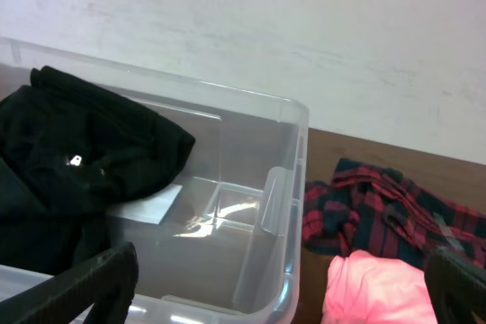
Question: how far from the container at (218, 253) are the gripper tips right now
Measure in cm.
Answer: 21.8cm

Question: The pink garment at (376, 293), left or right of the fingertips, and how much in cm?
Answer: right by 8.0cm

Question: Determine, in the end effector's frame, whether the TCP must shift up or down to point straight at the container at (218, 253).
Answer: down

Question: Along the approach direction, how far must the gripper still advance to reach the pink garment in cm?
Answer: 10.5cm

